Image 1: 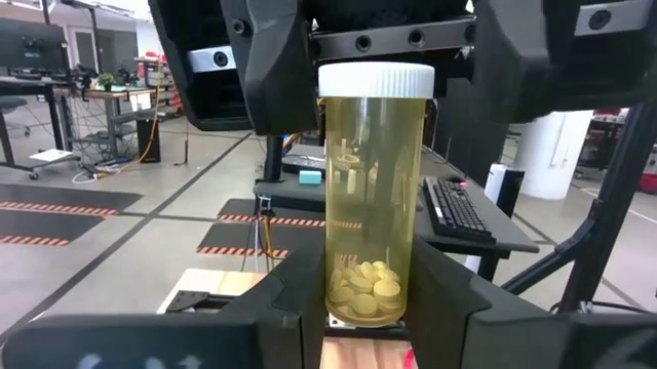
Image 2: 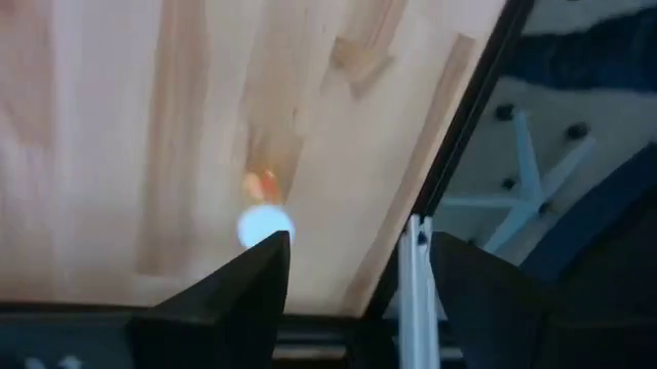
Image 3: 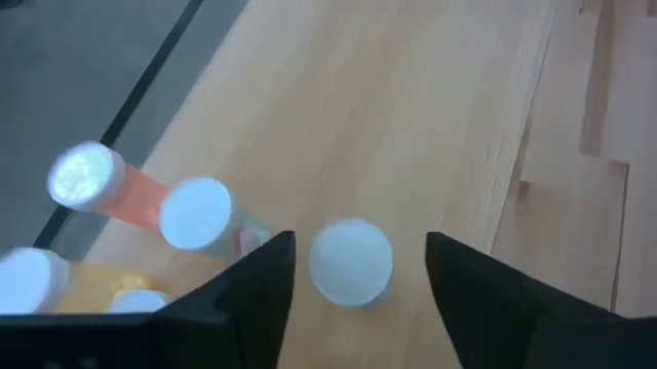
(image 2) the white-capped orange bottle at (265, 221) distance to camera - 16.0 centimeters
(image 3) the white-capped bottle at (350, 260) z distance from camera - 10.0 centimeters
